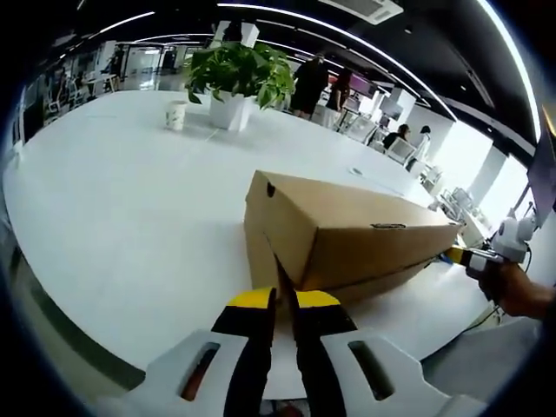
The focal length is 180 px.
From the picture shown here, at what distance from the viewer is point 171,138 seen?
0.399 m

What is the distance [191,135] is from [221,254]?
0.387m

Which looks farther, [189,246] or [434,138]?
[434,138]

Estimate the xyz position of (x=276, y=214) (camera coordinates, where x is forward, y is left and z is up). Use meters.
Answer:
(0.138, 0.006, -0.006)

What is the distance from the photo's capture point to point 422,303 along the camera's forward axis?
0.246m

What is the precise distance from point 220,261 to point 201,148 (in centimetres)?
30.8

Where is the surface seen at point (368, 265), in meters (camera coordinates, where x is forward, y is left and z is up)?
(0.117, -0.060, -0.042)

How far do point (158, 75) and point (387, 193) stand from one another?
619.8cm

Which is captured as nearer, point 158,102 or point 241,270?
point 241,270

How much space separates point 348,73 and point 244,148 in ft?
9.679

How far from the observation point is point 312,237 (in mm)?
91

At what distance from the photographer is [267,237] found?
15.3cm

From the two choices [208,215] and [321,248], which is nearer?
[321,248]

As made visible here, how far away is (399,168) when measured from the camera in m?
1.044

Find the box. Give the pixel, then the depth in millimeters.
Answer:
(347,239), 97 millimeters

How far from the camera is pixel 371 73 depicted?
492.3cm

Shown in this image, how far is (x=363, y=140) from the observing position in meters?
2.683

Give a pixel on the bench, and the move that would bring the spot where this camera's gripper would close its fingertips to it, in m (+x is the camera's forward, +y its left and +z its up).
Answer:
(130, 200), offset (0.095, 0.248, 0.061)

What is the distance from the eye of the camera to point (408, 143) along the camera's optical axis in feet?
8.137
